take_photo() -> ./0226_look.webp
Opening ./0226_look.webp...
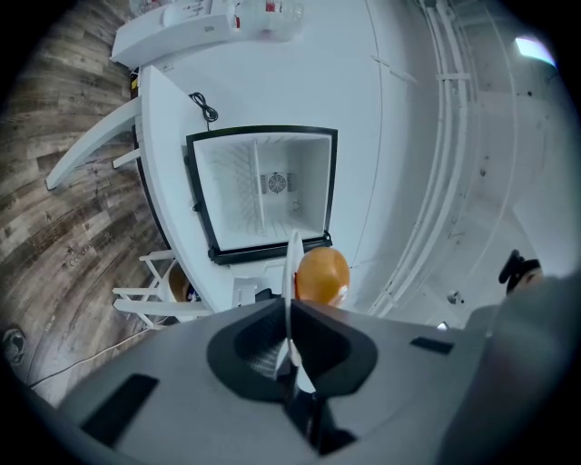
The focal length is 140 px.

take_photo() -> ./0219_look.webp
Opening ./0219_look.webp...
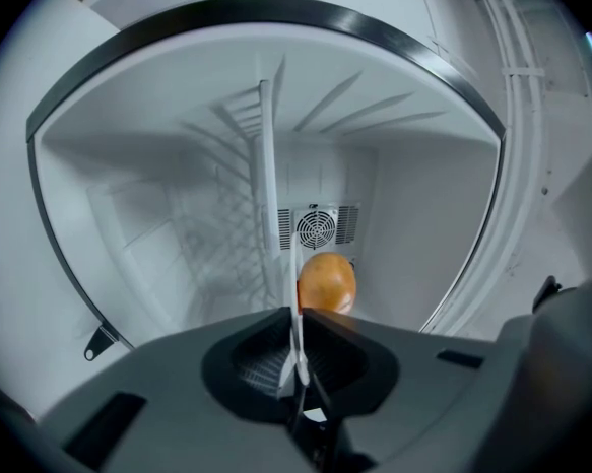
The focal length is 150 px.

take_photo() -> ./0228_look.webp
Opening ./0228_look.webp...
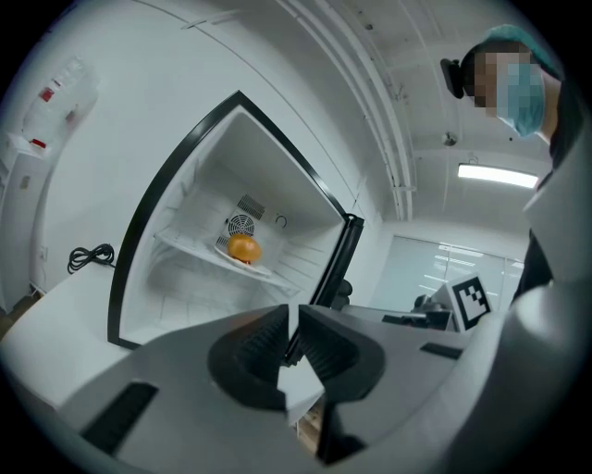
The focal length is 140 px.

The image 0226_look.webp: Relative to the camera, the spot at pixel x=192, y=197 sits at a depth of three hundred seventy-five millimetres.
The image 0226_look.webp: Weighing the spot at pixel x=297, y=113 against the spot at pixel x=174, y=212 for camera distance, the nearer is the spot at pixel x=174, y=212.
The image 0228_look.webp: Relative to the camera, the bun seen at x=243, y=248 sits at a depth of three hundred four millimetres.
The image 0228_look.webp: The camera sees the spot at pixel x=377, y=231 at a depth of two thousand five hundred thirty-six millimetres.
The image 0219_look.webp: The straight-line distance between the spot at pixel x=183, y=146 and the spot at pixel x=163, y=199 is eighty-nine millimetres.
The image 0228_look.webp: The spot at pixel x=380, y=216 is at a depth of two thousand five hundred four millimetres.
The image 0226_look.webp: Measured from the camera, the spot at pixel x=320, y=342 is seventy-one millimetres away.
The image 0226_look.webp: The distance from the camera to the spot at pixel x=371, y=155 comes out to one thousand ninety-one millimetres.
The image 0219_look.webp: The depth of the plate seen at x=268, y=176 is ninety-one millimetres.
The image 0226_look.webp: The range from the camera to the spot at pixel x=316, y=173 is five hundred eleven millimetres.
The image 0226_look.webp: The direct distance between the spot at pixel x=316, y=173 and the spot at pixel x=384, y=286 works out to two thousand three hundred eighty-four millimetres.
